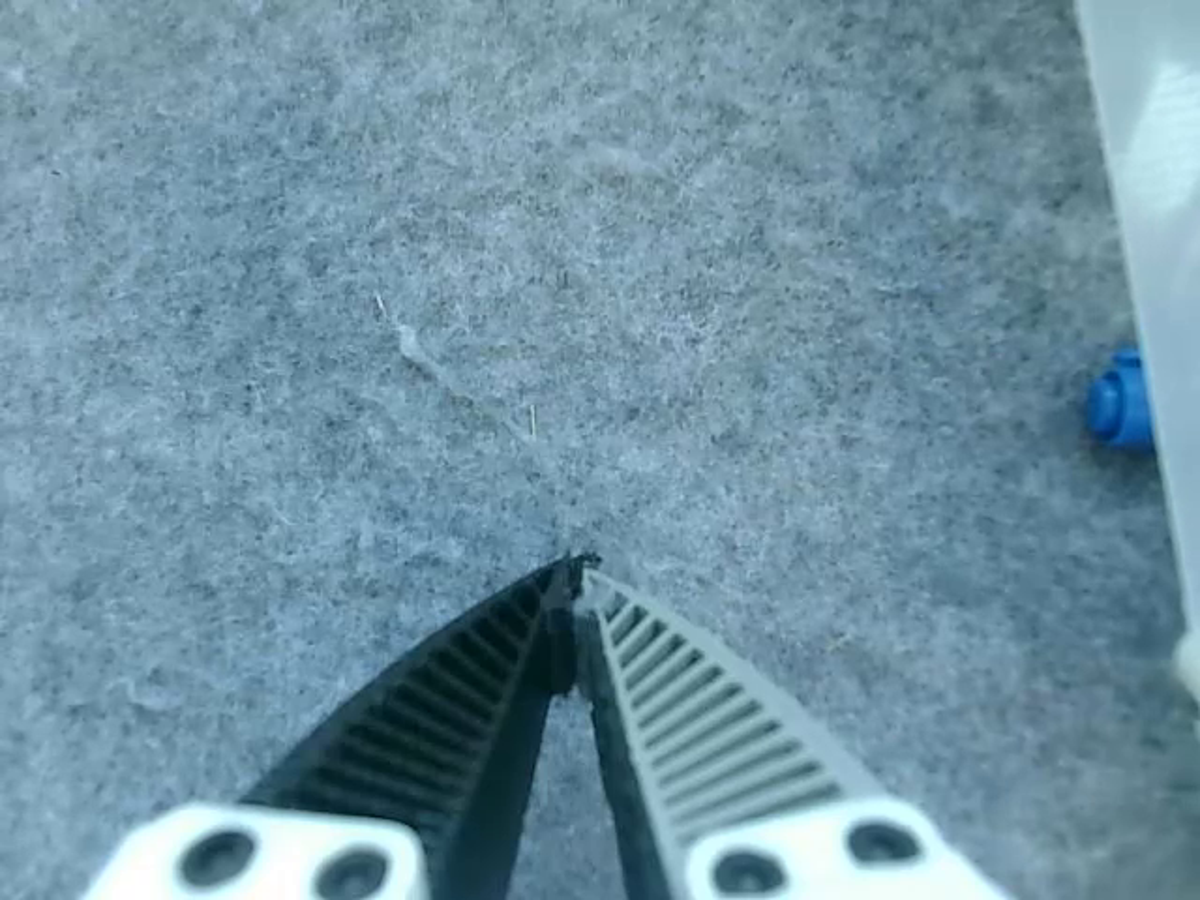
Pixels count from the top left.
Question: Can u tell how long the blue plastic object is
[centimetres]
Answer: About 1.5 centimetres.

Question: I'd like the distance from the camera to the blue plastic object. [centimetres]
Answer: About 12.7 centimetres.

